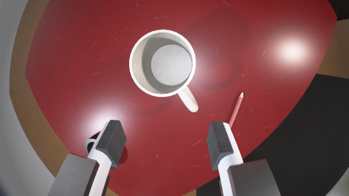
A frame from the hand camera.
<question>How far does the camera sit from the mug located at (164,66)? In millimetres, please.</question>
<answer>198 mm.</answer>
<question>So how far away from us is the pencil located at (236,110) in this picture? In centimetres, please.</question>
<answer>19.7 cm.</answer>
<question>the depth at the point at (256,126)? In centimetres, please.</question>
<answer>20.5 cm.</answer>
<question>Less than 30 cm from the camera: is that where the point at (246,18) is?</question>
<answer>Yes.</answer>
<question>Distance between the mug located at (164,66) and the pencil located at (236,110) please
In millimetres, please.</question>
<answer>139 mm.</answer>
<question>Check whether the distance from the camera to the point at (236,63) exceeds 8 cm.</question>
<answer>Yes.</answer>
